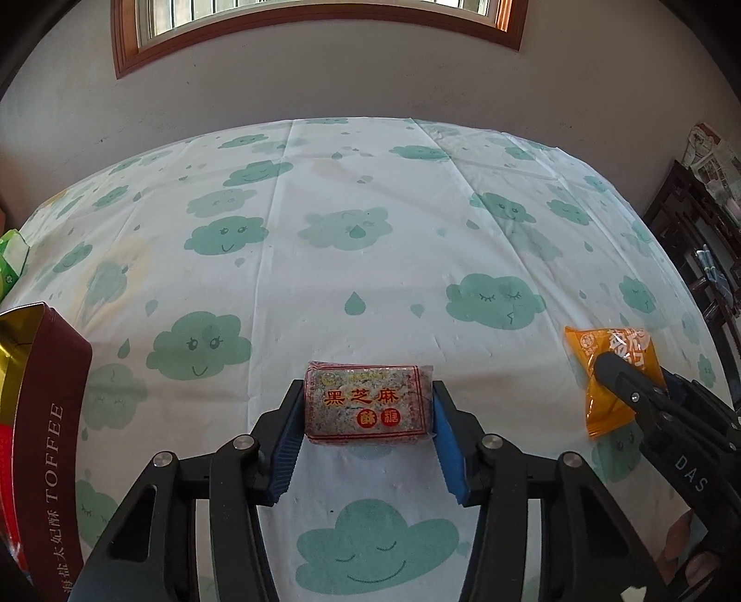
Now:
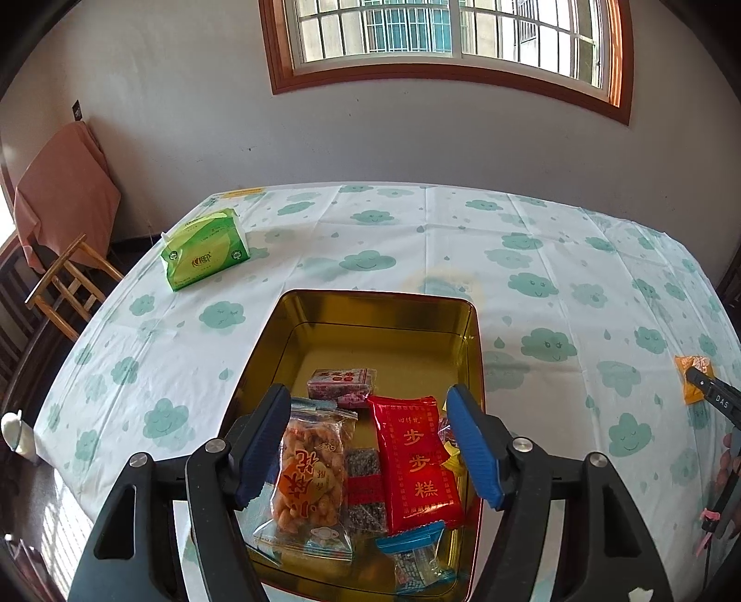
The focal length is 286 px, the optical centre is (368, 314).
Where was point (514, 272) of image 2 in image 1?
[206, 222]
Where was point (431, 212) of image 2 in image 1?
[167, 170]
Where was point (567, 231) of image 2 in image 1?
[360, 144]
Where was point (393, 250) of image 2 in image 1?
[99, 234]
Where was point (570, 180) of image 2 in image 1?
[444, 113]
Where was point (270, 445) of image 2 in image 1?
on the gripper
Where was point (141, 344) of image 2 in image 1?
out of view
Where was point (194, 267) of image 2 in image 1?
out of view
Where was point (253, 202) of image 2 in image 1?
[52, 208]
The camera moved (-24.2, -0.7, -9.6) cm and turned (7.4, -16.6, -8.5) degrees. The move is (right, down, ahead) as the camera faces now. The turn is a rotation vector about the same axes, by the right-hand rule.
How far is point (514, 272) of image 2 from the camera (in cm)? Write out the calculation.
Same point in image 1: (206, 222)
Lens distortion: too large to triangulate
Depth by eye ≈ 32.9 cm
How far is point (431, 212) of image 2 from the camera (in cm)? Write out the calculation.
Same point in image 1: (167, 170)
Lens distortion: too large to triangulate
Depth by eye ≈ 43.8 cm
